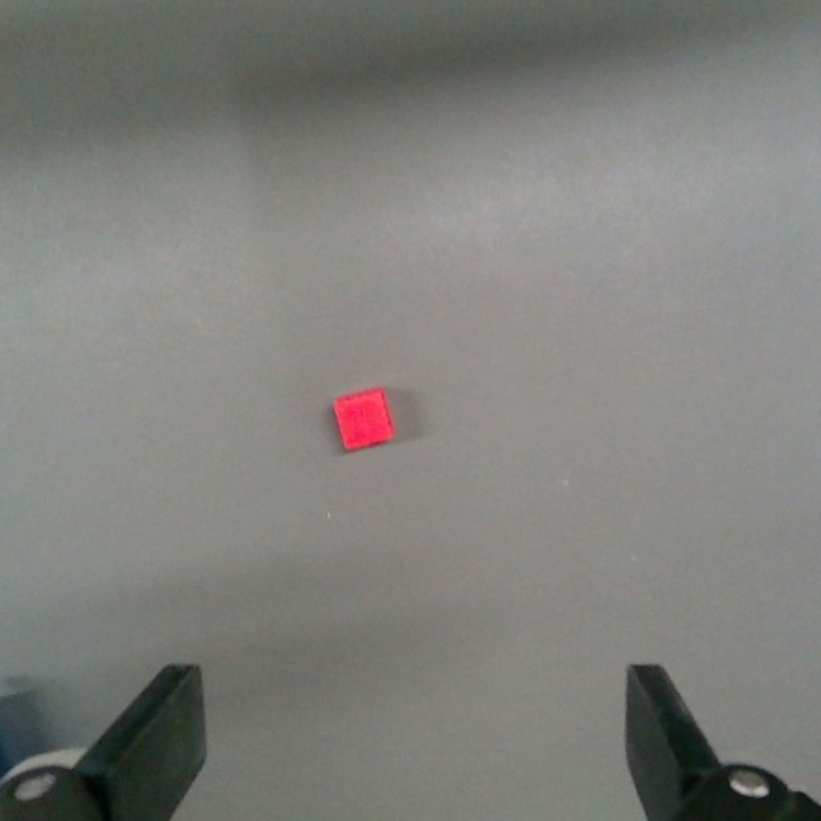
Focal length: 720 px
Teleop here, how wide is the red cube so I can set the jaws? In mm, please. No need to be exact. Return JSON. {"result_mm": 38}
